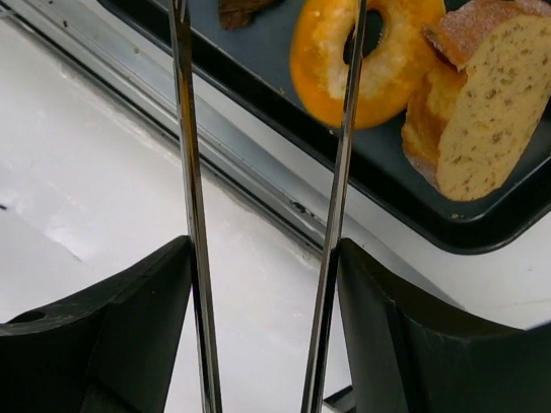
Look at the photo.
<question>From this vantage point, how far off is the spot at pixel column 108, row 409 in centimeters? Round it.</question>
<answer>around 8 centimetres</answer>
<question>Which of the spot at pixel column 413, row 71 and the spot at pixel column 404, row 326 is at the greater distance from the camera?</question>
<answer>the spot at pixel column 413, row 71</answer>
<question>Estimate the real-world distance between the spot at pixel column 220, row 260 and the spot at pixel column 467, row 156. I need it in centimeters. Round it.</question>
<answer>around 20 centimetres</answer>
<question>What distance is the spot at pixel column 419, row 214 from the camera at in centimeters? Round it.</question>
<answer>around 29 centimetres</answer>
